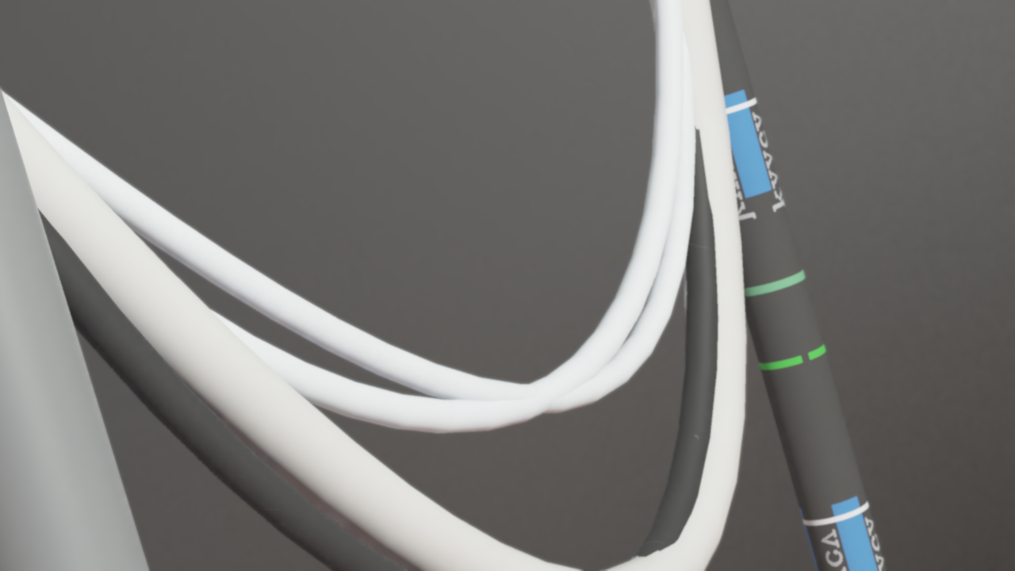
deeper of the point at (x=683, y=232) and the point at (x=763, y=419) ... The point at (x=763, y=419)
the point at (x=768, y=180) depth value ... 73.2 cm
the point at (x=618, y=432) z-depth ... 118.1 cm
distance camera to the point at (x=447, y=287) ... 117.3 cm
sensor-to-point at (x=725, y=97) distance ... 72.8 cm
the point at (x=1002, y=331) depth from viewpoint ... 118.0 cm
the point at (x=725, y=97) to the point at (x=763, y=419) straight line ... 46.6 cm
